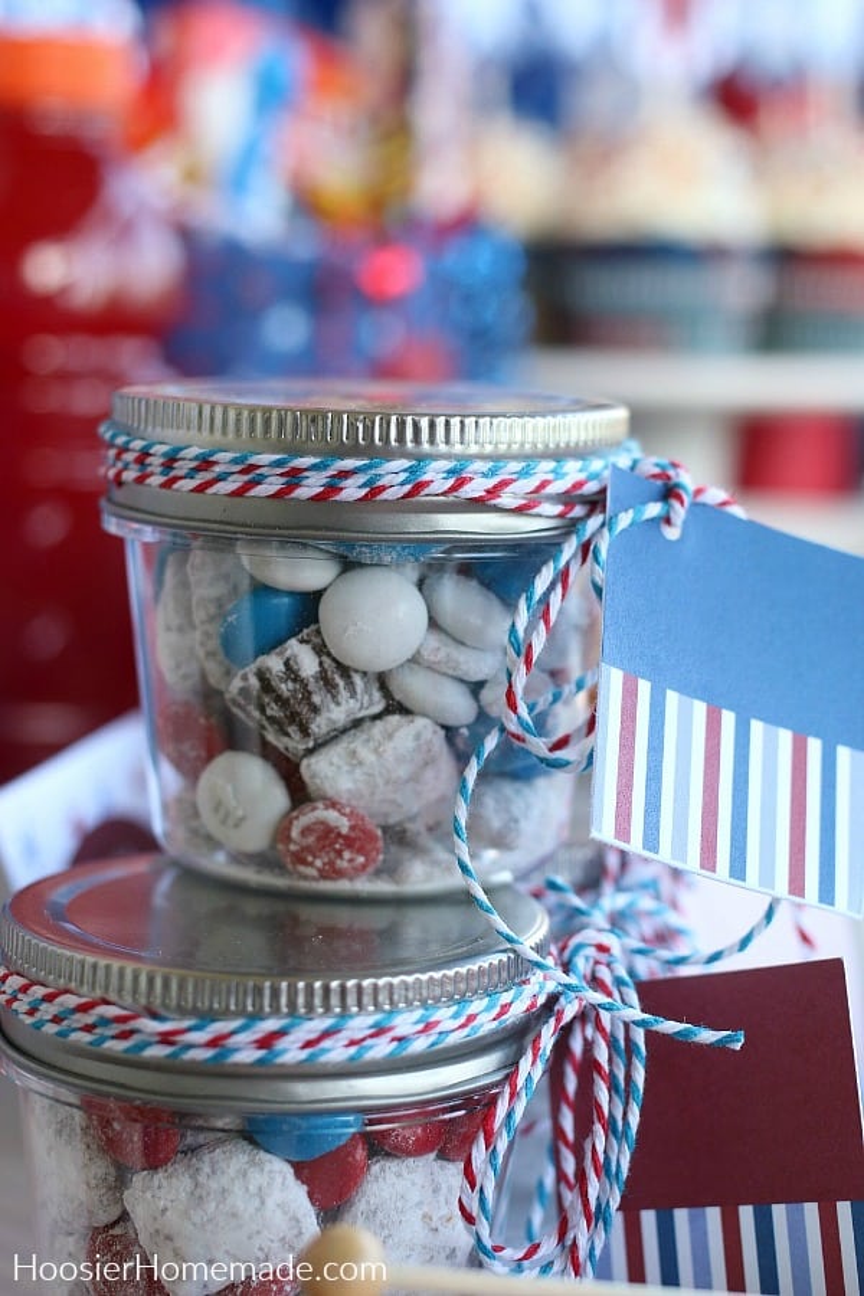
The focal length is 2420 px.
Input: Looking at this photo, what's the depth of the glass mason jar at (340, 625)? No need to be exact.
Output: 32 centimetres
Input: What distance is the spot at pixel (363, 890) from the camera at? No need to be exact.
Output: 34 centimetres
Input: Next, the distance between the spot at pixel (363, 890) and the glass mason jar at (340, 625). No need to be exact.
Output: 4 centimetres
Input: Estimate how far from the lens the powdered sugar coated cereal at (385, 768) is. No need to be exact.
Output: 33 centimetres
